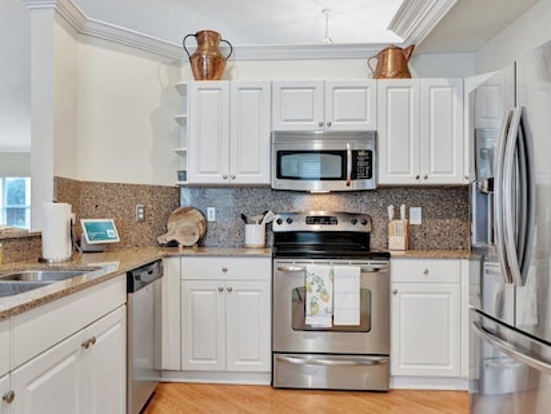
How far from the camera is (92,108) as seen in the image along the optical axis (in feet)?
10.3

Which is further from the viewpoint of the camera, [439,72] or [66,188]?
[439,72]

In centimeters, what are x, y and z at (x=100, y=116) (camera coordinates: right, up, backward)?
(-126, 64, -316)

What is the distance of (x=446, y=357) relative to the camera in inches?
113

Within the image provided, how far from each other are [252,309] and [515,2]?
2.35m

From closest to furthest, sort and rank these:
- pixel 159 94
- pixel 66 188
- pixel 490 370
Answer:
pixel 490 370
pixel 66 188
pixel 159 94

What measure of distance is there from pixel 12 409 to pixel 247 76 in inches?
115

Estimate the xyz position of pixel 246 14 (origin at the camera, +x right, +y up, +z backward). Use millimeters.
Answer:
(-219, 1372, -3283)

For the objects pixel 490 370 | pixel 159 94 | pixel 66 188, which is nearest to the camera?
pixel 490 370

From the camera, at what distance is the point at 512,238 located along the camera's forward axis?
175 cm

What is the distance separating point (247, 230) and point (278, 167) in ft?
1.74

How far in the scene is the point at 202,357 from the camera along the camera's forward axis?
285cm

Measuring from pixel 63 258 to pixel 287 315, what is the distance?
139cm

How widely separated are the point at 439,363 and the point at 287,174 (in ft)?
5.23

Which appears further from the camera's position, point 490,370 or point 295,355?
point 295,355

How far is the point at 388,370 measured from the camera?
9.33 ft

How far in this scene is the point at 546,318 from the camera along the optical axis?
1630mm

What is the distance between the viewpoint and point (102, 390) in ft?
5.79

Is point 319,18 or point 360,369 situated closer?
point 360,369

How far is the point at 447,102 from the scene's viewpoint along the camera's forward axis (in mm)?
3216

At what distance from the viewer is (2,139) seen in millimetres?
8316

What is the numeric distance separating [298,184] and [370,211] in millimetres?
677

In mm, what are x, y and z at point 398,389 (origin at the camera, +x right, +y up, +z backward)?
(794, -1190, -2901)
